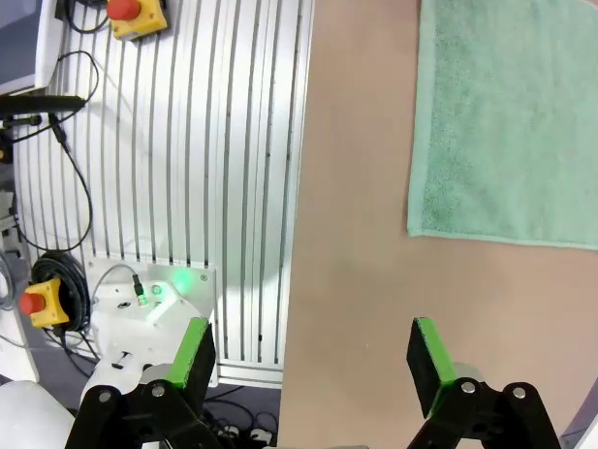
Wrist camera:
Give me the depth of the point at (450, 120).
~34.1 centimetres

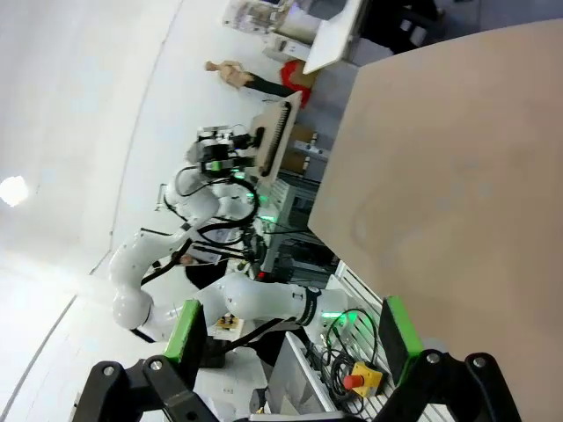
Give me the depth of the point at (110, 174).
~484.6 centimetres

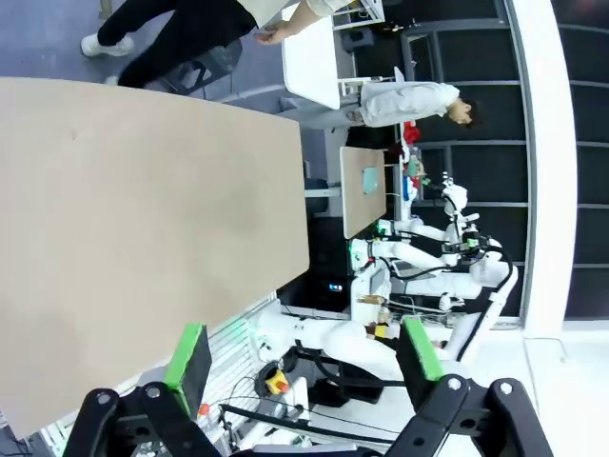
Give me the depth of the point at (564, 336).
~360.5 centimetres

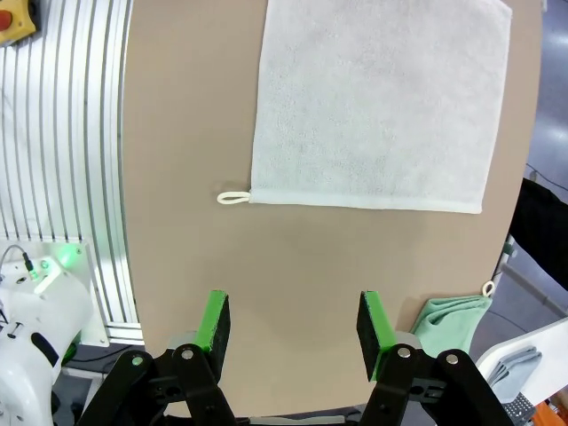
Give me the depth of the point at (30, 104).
~38.6 centimetres

